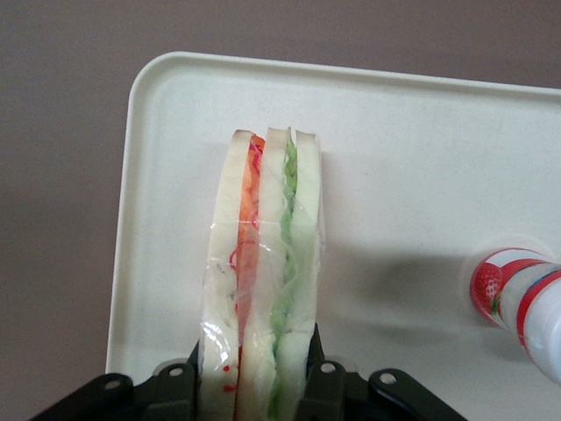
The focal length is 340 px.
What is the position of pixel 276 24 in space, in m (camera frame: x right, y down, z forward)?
(-0.004, -0.116, 0.206)

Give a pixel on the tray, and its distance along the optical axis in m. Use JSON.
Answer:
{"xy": [394, 158], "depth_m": 0.202}

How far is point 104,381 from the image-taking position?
10.3 centimetres

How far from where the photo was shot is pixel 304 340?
11.8cm

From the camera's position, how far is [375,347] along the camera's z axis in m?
0.21

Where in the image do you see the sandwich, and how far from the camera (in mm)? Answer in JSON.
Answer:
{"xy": [263, 281], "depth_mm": 120}

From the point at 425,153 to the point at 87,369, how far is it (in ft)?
0.89

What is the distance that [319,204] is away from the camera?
132 millimetres

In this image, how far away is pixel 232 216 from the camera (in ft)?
0.41

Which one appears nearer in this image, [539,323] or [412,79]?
[539,323]

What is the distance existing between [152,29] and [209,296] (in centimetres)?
18.6

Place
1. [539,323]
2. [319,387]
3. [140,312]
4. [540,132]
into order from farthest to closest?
[140,312]
[540,132]
[539,323]
[319,387]

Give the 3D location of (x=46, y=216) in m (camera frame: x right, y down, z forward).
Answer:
(-0.166, 0.001, 0.237)

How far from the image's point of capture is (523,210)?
19.6 centimetres

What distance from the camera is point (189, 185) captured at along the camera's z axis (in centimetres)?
21.8

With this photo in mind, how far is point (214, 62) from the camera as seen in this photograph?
20.8 centimetres

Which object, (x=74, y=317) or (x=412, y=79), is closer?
(x=412, y=79)

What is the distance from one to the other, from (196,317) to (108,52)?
0.603ft

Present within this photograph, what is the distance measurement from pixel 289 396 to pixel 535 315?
0.357 feet
